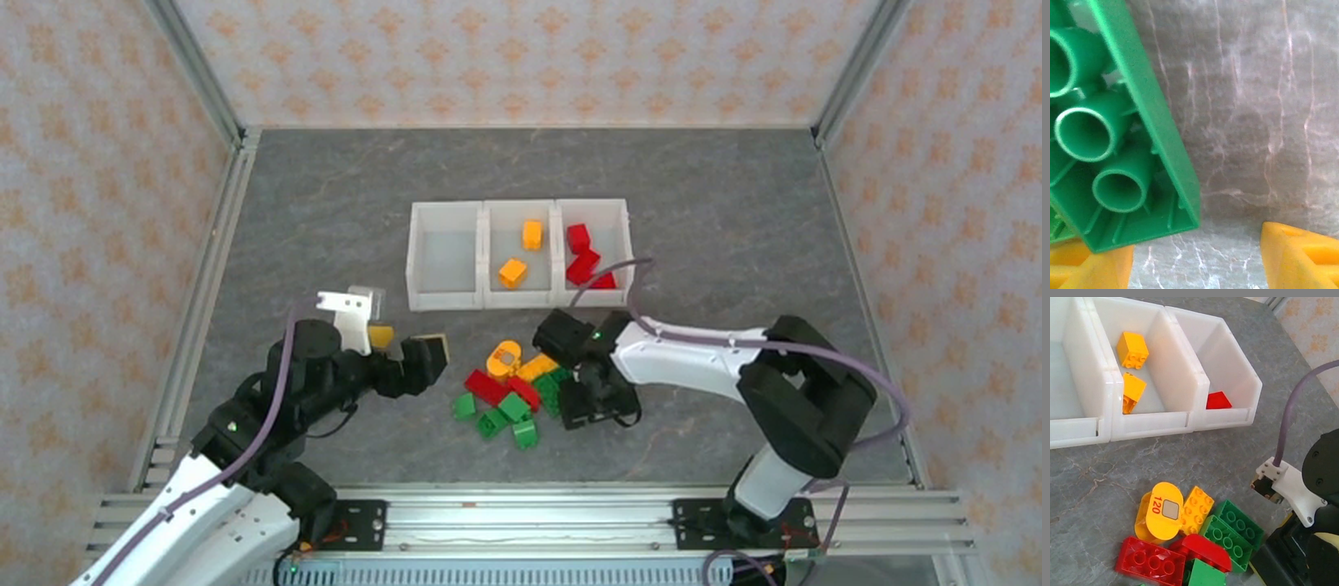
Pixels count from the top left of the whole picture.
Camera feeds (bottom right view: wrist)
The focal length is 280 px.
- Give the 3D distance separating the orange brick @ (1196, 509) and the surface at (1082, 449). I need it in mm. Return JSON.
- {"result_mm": 152}
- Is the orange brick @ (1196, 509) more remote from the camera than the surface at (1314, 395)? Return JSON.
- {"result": false}
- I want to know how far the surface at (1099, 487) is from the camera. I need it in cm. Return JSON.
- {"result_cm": 29.2}
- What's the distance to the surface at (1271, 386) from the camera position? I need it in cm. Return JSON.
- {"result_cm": 61.3}
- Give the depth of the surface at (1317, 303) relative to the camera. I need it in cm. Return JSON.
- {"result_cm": 81.1}
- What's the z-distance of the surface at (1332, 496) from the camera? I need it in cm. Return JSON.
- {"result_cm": 20.5}
